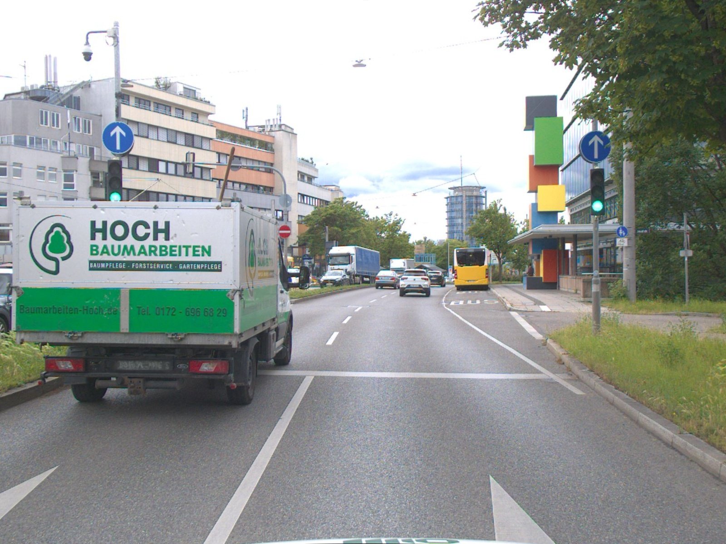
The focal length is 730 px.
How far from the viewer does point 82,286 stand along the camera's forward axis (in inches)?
246

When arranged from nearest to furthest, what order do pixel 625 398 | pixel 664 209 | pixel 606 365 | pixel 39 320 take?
1. pixel 39 320
2. pixel 625 398
3. pixel 606 365
4. pixel 664 209

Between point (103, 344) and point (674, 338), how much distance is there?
9.22m

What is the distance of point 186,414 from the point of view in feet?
25.4

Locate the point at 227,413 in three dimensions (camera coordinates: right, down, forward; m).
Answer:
(-1.36, 1.35, 7.35)

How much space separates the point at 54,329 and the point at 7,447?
106 centimetres

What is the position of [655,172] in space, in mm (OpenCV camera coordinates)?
(11181, -3640, 28017)

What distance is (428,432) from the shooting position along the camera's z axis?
700cm

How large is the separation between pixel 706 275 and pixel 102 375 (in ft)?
94.2

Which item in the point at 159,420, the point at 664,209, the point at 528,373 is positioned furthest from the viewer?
the point at 664,209

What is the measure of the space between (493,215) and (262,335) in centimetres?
6509

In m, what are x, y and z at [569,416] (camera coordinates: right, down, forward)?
(2.19, 1.47, 7.80)

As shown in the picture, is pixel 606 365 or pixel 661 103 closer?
pixel 661 103

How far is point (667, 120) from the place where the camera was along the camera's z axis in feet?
28.4

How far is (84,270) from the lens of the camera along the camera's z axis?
6217mm

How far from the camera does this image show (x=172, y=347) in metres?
6.27

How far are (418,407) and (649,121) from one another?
13.9 feet

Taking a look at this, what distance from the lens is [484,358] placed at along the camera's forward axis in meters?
12.8

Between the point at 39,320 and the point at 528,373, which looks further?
the point at 528,373

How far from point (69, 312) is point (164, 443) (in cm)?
138

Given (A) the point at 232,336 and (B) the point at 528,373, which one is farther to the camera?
(B) the point at 528,373

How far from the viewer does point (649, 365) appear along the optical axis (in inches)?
387

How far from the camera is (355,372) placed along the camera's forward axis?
11.0 metres
